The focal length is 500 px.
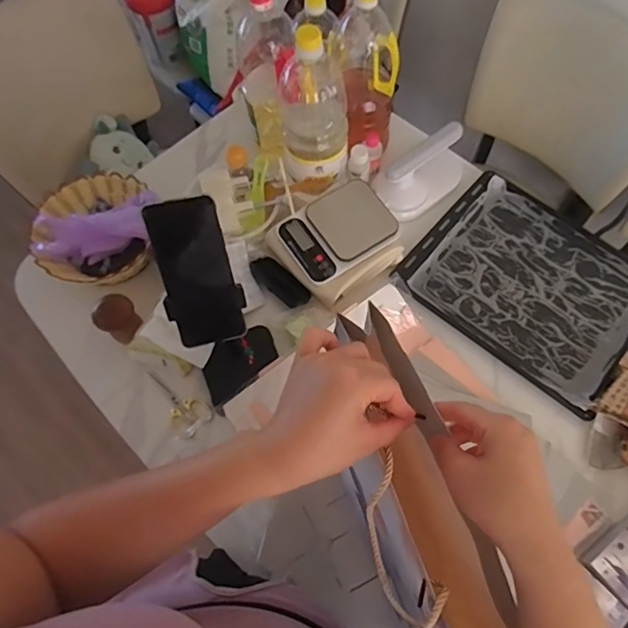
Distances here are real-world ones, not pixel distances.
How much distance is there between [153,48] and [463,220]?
1.030 m

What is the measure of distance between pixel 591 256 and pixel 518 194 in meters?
0.166

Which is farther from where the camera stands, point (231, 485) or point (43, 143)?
point (43, 143)

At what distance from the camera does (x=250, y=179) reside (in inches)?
34.74

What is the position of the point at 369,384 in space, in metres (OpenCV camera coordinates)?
(0.039, 0.050, 0.343)

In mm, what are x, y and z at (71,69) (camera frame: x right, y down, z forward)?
(-496, -498, 1125)

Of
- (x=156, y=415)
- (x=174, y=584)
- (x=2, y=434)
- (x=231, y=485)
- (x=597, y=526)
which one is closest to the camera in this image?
(x=231, y=485)

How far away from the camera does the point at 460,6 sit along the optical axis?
4.159 ft

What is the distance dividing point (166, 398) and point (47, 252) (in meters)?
0.305

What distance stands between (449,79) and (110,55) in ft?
2.725

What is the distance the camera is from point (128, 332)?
2.536ft

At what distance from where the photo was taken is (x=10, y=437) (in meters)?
1.738

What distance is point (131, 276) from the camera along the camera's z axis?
83.6 cm

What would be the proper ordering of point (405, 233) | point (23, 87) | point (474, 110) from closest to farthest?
point (405, 233) → point (23, 87) → point (474, 110)

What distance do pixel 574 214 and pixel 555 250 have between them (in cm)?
55.8

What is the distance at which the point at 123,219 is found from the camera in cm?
84.3

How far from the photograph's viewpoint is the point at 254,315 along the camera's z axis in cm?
83.5

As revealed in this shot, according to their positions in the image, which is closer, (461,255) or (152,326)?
(152,326)

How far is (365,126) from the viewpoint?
0.871m

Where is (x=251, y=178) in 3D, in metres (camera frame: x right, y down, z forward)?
(-0.104, -0.225, 0.882)

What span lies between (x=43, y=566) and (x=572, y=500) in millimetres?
640

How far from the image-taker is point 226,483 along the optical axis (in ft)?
1.133

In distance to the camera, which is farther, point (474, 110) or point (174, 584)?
point (474, 110)
